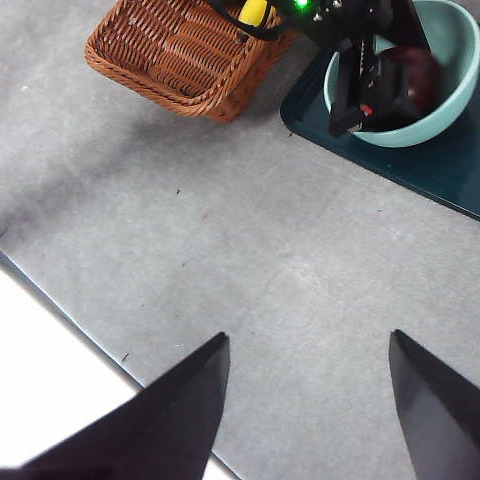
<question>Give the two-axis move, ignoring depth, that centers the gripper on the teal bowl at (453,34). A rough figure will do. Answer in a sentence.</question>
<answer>To center the teal bowl on the tool axis, the gripper moves 0.11 metres to the right and 0.09 metres up.</answer>
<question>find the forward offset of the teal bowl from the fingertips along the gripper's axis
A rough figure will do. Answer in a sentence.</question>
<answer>Looking down the gripper's axis, the fingertips are behind the teal bowl by 0.27 metres.</answer>
